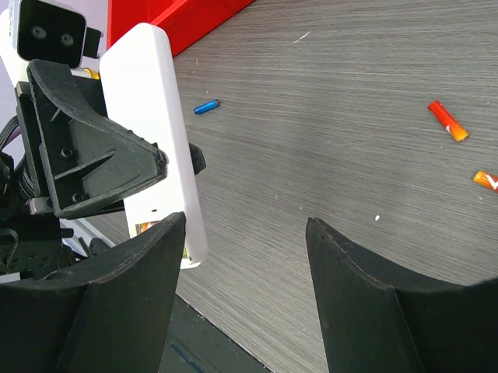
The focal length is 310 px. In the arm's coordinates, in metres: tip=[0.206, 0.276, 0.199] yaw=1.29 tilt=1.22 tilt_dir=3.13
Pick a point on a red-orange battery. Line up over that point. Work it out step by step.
Red-orange battery: pixel (448, 122)
Spot straight below the gripper: (359, 245)
Error right in the image ≈ 0.088 m
Error up in the image ≈ 0.100 m
Image right, in the arm's axes = (cos(yaw), sin(yaw)) = (cos(1.29), sin(1.29)) = (0.277, 0.961)
Image up, in the arm's axes = (-sin(yaw), cos(yaw)) = (-0.961, 0.277)
Move = error right × image right + error up × image up = 0.088 × (0.277, 0.961) + 0.100 × (-0.961, 0.277) = (-0.072, 0.112) m
New position = tip + move = (0.206, 0.276) + (-0.072, 0.112) = (0.134, 0.388) m
Distance to move = √((-0.072)² + 0.112²) = 0.133 m
Lined up to begin with (within 0.02 m)? 0.133 ≥ 0.02, so no
